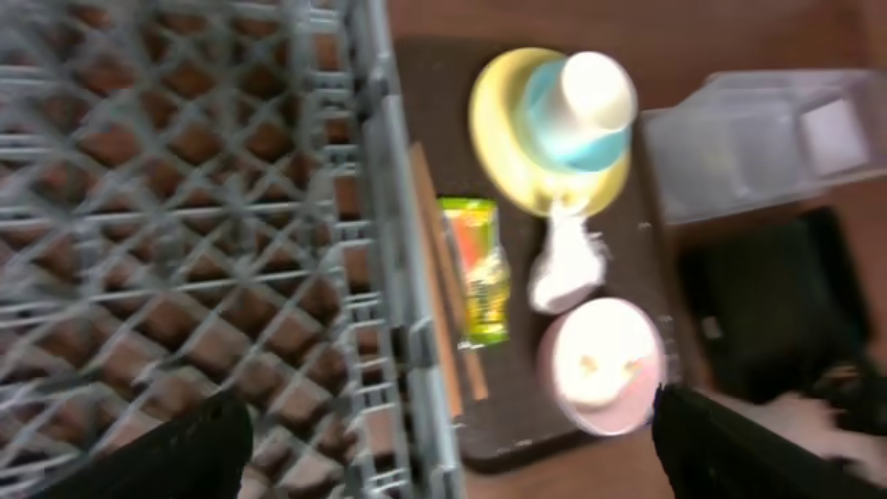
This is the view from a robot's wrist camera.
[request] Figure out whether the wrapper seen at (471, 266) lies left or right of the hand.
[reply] right
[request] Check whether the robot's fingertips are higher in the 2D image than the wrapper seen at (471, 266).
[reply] no
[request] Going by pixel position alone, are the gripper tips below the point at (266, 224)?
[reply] yes
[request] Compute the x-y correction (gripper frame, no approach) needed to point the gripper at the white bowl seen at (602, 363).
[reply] right by 15.2cm, down by 22.2cm
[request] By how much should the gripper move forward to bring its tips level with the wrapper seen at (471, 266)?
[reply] 29.7cm
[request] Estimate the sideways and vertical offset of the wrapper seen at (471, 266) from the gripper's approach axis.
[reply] right by 2.3cm, down by 12.5cm
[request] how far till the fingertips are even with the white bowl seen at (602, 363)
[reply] 27.7cm
